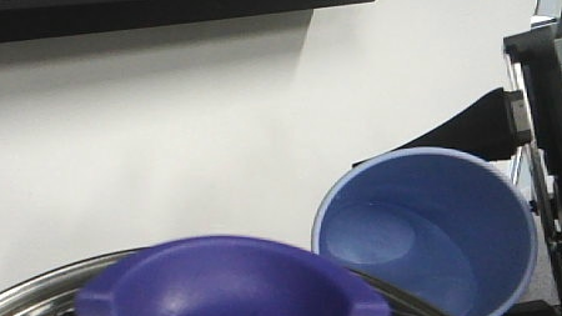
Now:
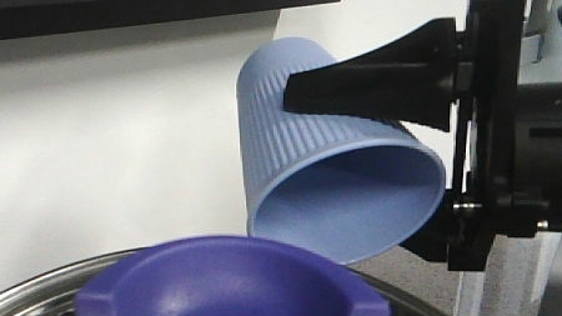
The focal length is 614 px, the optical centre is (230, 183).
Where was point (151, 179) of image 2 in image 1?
[183, 177]
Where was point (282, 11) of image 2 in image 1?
[315, 11]
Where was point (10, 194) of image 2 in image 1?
[46, 190]
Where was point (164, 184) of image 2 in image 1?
[195, 182]
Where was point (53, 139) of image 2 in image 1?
[88, 136]
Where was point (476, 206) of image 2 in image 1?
moved
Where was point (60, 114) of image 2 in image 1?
[96, 111]
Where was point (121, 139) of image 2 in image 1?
[154, 137]
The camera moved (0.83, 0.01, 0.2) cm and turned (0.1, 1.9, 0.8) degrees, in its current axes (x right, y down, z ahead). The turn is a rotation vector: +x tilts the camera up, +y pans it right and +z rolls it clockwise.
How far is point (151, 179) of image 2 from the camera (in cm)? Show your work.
Same point in image 1: (183, 177)
Lens distortion: small
Corrected for the turn = (183, 177) rotated by (-0.1, -1.9, -0.8) degrees = (162, 179)
Shift in x = 162 − 151 = 11 px
Pixels from centre = 162 − 230 = -68 px
Depth = (focal length × move right − pixels from centre × move ahead) / shift = (614 × 0.83 − (-68) × 0.2) / 11 = (509.62 − (-13.6)) / 11 = 523.22 / 11 = 47.6 cm
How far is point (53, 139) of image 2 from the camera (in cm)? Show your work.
Same point in image 1: (88, 136)
Lens distortion: small
Corrected for the turn = (88, 136) rotated by (-0.1, -1.9, -0.8) degrees = (66, 139)
Shift in x = 66 − 53 = 13 px
Pixels from centre = 66 − 230 = -164 px
Depth = (focal length × move right − pixels from centre × move ahead) / shift = (614 × 0.83 − (-164) × 0.2) / 13 = (509.62 − (-32.8)) / 13 = 542.42 / 13 = 41.7 cm
